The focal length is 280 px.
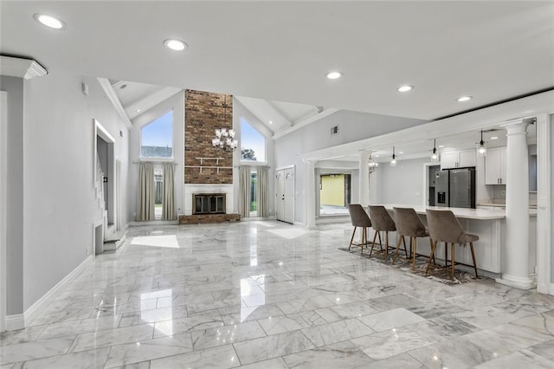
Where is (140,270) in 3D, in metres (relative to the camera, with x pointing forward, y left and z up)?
(4.39, 2.11, -1.33)

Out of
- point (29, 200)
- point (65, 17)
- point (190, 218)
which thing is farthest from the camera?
point (190, 218)

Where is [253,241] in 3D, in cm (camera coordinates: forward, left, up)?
(681, 57, -136)

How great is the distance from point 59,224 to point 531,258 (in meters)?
6.04

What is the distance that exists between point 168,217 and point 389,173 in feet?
27.0

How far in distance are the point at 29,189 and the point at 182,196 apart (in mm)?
7662

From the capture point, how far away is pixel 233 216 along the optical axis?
34.9 ft

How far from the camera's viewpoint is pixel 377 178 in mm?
10938

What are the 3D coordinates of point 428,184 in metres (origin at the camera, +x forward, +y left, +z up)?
(9.03, -4.83, 0.01)

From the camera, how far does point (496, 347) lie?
2.23 metres

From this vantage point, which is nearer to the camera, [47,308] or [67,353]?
[67,353]

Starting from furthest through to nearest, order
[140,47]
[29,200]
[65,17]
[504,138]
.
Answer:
1. [504,138]
2. [29,200]
3. [140,47]
4. [65,17]

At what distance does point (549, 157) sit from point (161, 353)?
4530 mm

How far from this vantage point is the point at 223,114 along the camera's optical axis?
1086cm

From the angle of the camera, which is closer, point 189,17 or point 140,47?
point 189,17

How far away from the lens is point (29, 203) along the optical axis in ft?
8.84

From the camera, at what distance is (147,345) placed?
226cm

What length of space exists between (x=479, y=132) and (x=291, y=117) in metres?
5.81

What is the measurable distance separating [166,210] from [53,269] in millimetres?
6899

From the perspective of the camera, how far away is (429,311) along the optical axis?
2.89 m

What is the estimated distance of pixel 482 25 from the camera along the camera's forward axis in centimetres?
198

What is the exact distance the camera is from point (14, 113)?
2.53 meters

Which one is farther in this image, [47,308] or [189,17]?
[47,308]
